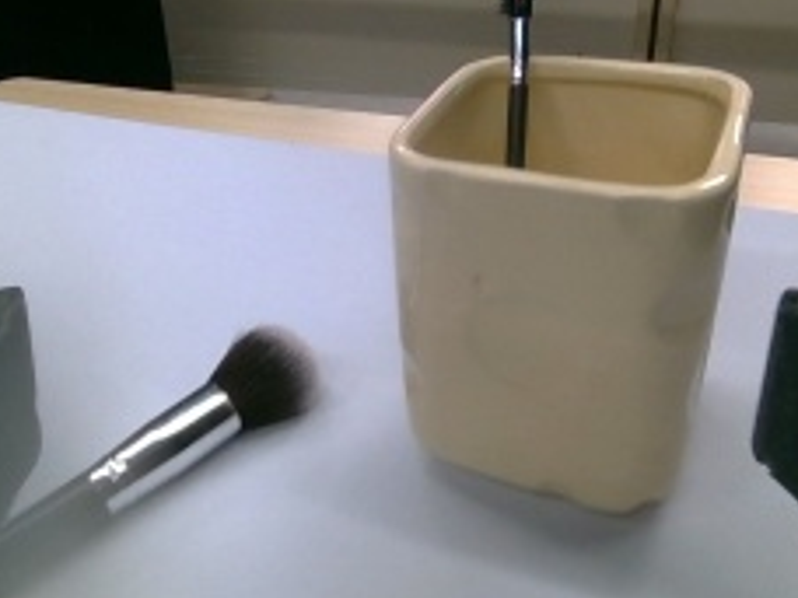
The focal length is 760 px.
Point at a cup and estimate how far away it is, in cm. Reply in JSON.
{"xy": [558, 253], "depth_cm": 17.5}
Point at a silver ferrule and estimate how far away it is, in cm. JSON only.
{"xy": [173, 442], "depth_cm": 24.8}
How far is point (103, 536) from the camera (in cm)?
23.5
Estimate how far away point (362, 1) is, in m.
1.579
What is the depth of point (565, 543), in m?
0.214
